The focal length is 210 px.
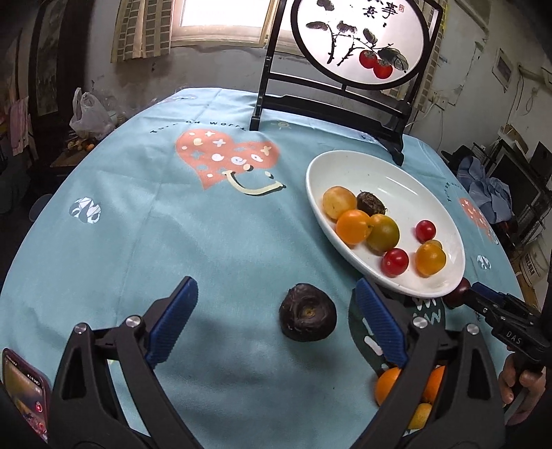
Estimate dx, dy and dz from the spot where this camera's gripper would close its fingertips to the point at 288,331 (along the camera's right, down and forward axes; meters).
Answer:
(0.010, 0.048, 0.011)

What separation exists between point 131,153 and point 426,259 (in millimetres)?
398

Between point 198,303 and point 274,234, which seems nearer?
point 198,303

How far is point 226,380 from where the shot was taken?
11.5 cm

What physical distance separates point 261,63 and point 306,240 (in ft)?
3.230

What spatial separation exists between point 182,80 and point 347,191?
1.080 m

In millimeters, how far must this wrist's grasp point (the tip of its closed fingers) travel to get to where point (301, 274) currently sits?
65

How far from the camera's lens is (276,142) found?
34.0cm

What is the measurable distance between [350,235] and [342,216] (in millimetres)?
22

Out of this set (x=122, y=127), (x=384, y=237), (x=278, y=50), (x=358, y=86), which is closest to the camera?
(x=384, y=237)

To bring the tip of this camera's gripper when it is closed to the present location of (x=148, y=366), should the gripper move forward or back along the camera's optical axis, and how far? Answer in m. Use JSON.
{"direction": "back", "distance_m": 0.086}

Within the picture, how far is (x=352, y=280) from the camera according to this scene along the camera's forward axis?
188mm

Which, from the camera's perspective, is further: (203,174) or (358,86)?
(358,86)

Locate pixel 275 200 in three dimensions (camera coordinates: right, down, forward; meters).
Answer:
(-0.001, -0.021, 0.243)

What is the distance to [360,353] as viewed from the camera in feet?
0.473

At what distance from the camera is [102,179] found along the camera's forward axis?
0.200 metres

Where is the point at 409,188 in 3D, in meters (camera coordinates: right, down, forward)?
(0.233, -0.054, 0.316)

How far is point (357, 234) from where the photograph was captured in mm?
191

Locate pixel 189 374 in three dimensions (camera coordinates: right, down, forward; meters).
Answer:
(-0.061, 0.110, 0.111)

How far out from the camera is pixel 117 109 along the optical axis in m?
0.822

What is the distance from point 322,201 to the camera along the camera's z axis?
247 mm

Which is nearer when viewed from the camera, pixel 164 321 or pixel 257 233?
pixel 164 321

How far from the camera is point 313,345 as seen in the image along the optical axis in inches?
5.74

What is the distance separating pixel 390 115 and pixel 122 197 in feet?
4.122

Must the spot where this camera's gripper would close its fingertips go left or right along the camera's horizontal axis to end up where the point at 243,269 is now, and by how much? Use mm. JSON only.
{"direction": "left", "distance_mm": 28}

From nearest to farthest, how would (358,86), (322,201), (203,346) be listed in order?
(203,346), (322,201), (358,86)

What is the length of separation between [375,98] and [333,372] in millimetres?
1198
